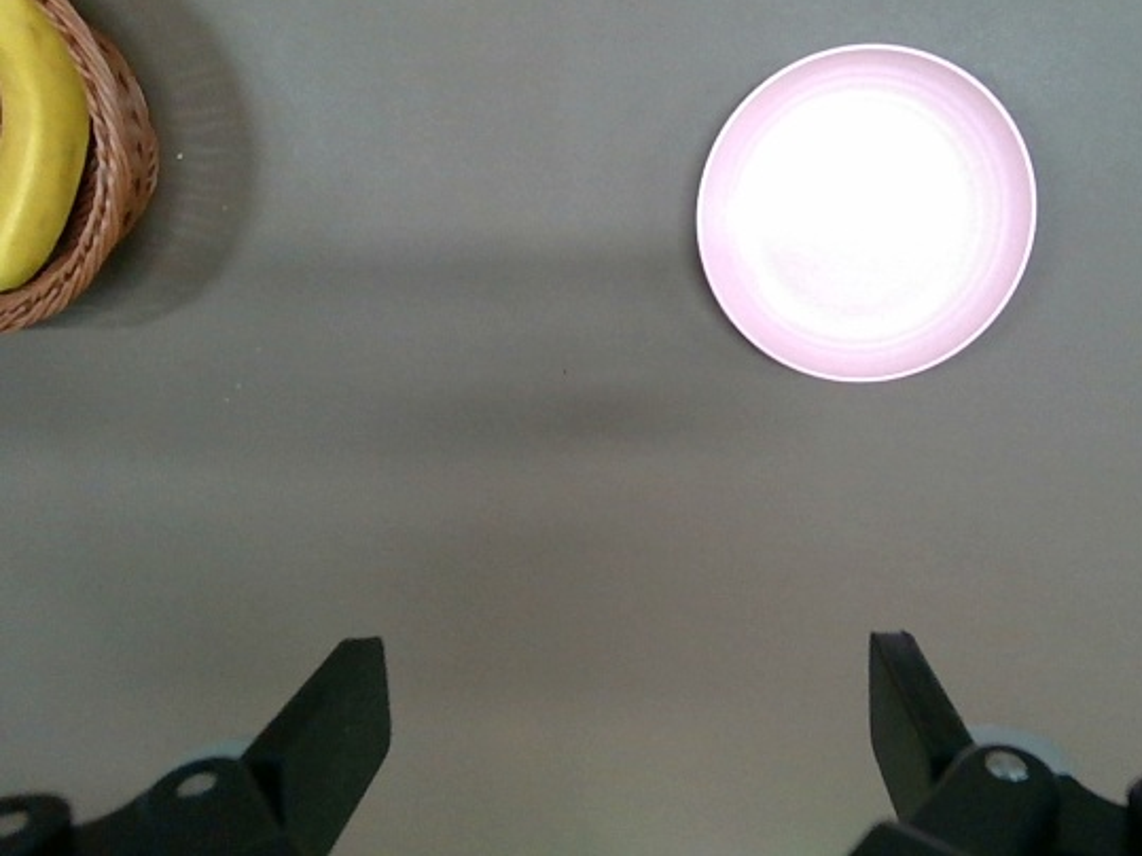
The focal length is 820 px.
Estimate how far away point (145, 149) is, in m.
0.519
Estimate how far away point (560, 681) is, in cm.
59.5
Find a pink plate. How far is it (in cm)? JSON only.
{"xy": [869, 198], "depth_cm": 49.3}
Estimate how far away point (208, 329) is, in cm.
55.9
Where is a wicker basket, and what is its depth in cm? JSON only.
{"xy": [119, 168], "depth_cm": 47.0}
